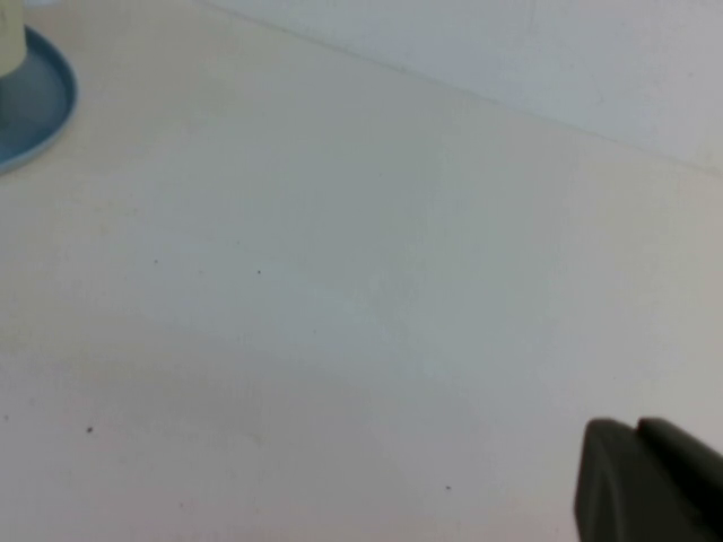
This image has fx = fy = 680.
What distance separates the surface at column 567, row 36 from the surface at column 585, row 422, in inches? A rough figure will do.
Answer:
10
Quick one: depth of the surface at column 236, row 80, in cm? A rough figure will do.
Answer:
40
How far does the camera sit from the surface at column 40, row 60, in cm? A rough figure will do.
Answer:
35
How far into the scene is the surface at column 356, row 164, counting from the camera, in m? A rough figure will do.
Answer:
0.38
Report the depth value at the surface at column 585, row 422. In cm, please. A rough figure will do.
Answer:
31
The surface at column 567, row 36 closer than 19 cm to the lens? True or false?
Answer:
false
